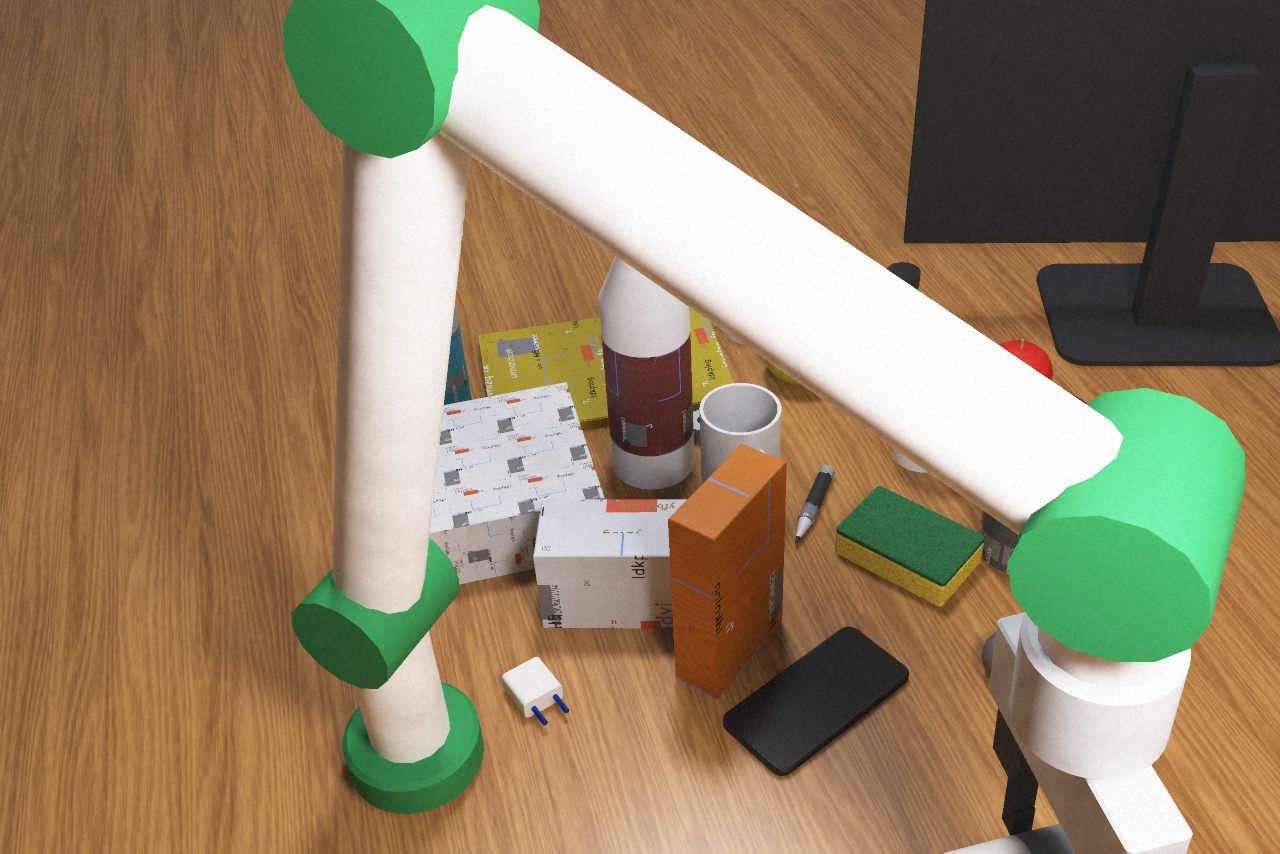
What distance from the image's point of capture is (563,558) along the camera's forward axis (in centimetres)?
102.9

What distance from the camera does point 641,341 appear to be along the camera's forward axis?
3.593ft

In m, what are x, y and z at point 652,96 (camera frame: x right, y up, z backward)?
(0.017, 0.445, -1.793)

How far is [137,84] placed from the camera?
1.90m

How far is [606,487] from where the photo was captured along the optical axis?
1.21 metres

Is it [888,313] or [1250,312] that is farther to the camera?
[1250,312]

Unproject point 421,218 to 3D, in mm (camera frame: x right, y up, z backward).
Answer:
(-100, 96, -611)

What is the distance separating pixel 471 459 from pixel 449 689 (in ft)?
0.74

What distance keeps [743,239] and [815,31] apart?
149.8 cm

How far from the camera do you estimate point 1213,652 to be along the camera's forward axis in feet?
3.38

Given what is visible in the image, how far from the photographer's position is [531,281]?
1468 millimetres

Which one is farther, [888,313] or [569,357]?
[569,357]

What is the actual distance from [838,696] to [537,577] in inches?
9.79

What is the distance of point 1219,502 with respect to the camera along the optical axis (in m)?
0.51

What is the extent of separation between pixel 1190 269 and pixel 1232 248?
201mm

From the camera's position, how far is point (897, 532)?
3.622 ft

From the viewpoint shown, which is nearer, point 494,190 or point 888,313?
point 888,313
